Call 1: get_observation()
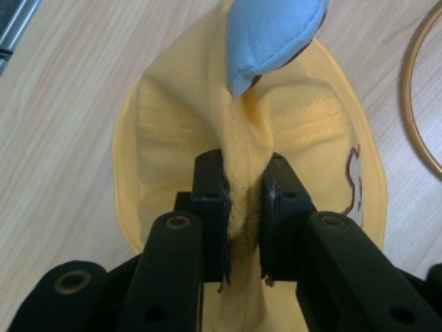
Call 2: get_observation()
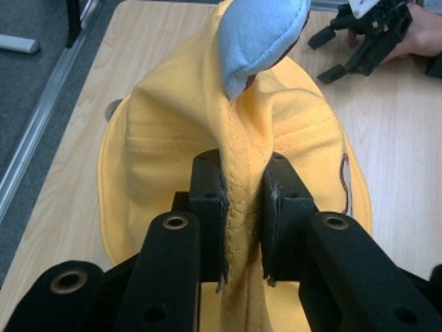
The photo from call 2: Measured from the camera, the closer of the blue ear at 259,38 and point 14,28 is the blue ear at 259,38.
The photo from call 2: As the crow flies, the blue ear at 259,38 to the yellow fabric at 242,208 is 5 centimetres.
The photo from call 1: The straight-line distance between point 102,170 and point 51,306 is 20 centimetres.
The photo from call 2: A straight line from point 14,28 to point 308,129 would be 184 centimetres long.
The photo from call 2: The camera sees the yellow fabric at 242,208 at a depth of 9 centimetres.
